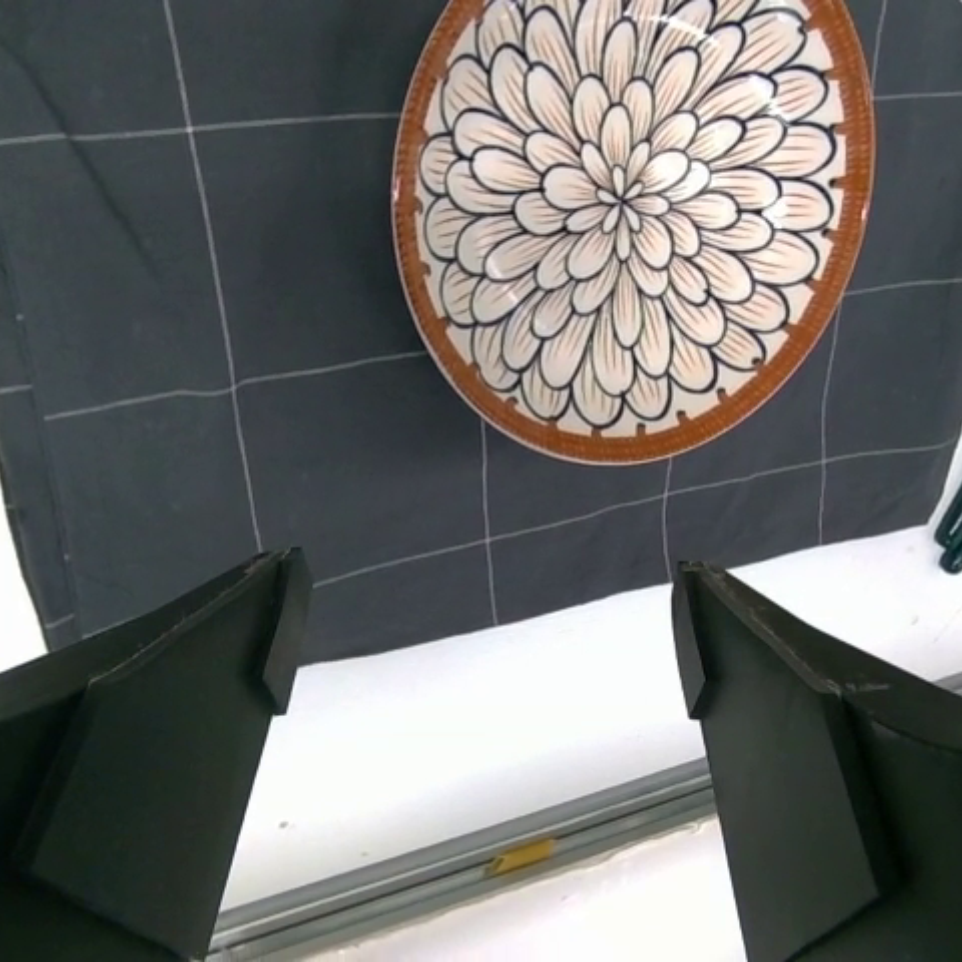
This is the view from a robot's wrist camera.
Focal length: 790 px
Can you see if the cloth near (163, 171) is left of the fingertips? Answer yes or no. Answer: Yes.
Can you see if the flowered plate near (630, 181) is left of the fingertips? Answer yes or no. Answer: No.
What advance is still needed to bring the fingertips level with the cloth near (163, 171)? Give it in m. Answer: The cloth near (163, 171) is 0.16 m ahead.
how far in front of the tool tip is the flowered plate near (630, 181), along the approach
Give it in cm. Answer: Approx. 22 cm.
